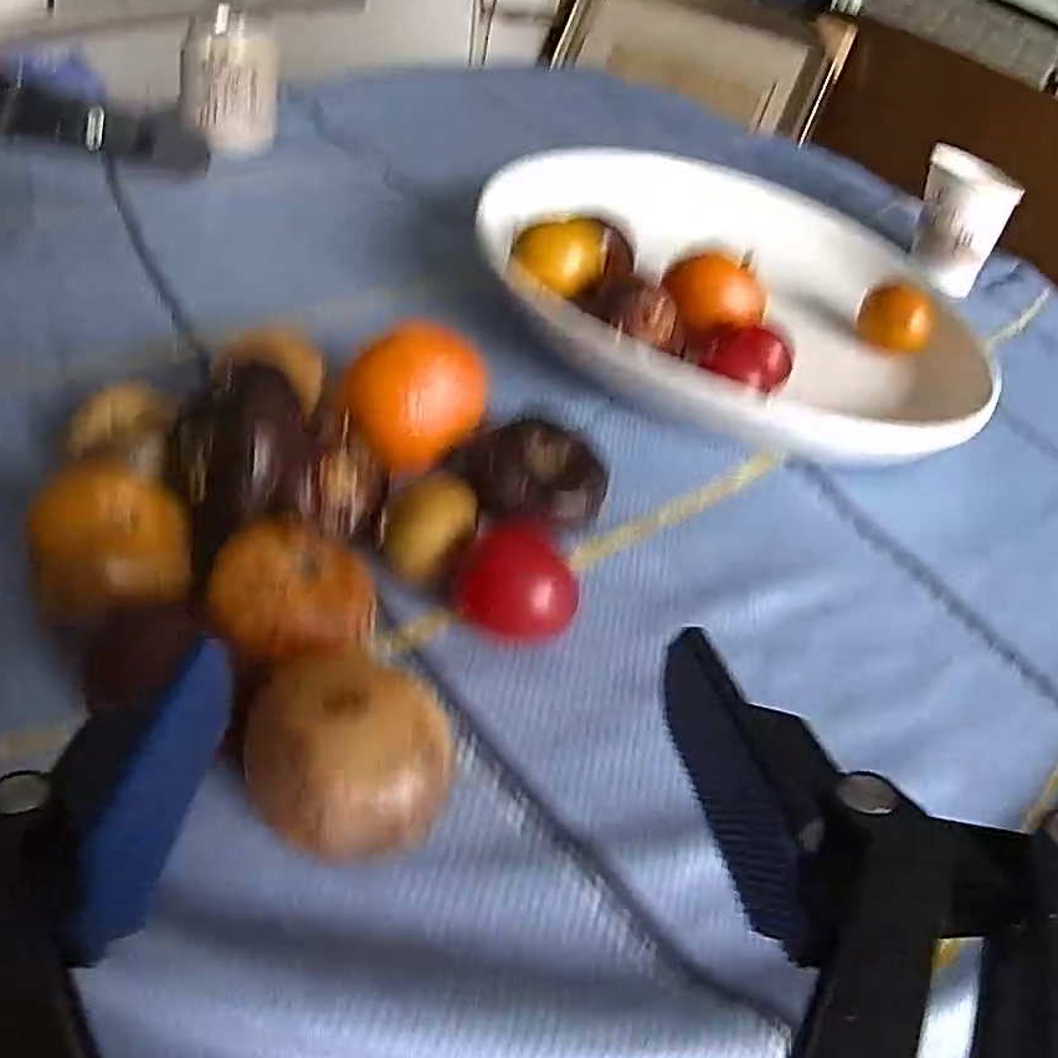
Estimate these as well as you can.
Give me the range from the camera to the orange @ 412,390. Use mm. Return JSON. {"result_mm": 224}
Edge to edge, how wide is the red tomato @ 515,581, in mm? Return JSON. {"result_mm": 31}
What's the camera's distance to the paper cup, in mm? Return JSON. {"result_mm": 407}
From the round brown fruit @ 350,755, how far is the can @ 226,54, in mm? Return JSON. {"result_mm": 429}
